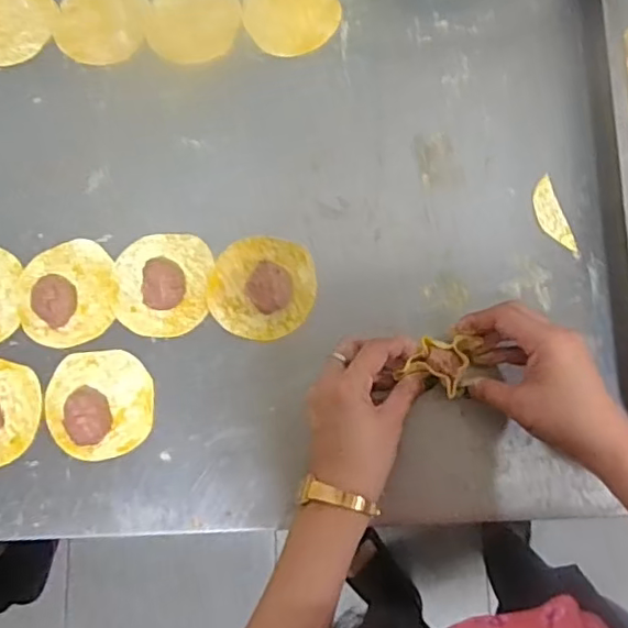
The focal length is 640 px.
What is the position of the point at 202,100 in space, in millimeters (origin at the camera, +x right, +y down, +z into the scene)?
(-92, -179, 532)

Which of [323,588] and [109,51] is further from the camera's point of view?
[109,51]

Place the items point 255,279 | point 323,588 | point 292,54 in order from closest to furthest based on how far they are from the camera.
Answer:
point 323,588 → point 255,279 → point 292,54

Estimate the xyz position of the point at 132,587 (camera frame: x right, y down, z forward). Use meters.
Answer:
(-0.333, 0.503, 1.219)

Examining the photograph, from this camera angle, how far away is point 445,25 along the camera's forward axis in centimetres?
53.4

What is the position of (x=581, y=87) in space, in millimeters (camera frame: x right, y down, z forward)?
(224, -190, 518)

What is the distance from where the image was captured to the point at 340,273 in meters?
0.50

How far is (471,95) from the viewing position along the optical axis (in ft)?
1.71

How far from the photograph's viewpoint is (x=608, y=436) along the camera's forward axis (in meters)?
0.38

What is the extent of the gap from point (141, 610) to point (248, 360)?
91.4 centimetres

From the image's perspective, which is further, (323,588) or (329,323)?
(329,323)

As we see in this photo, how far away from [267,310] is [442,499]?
191 mm

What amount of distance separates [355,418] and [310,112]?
261 mm

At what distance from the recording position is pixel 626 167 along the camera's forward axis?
1.491 feet

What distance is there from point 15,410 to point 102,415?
70 millimetres

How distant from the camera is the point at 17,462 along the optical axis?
0.49 metres

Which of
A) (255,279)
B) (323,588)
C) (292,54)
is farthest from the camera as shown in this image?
(292,54)

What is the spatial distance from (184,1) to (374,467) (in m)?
0.42

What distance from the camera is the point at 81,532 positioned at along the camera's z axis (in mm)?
482

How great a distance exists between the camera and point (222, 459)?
48.5cm

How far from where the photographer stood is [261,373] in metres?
0.49

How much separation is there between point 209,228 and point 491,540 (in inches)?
35.84
